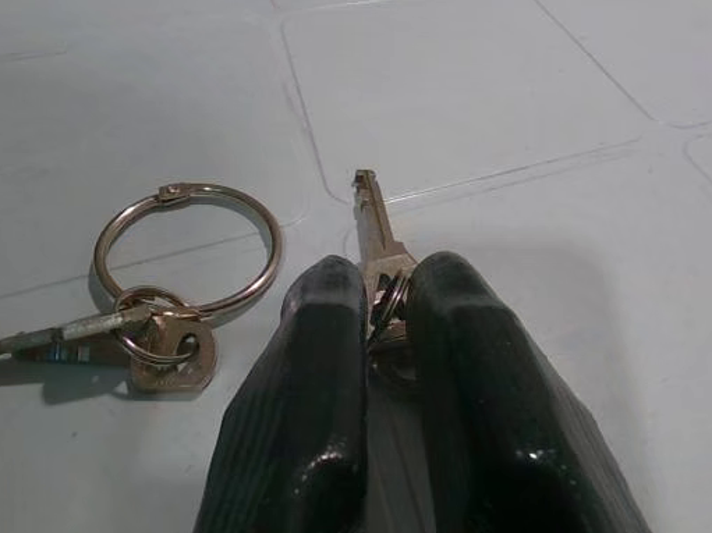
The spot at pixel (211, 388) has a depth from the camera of 0.102 meters.
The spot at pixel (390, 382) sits 0.104 meters from the camera.
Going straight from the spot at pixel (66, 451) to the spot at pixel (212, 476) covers 0.044 meters.
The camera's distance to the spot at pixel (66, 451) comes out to 0.093 meters.
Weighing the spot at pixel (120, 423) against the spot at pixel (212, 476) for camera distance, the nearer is the spot at pixel (212, 476).
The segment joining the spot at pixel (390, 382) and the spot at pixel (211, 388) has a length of 0.033 meters.
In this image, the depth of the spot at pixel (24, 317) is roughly 0.107 meters.
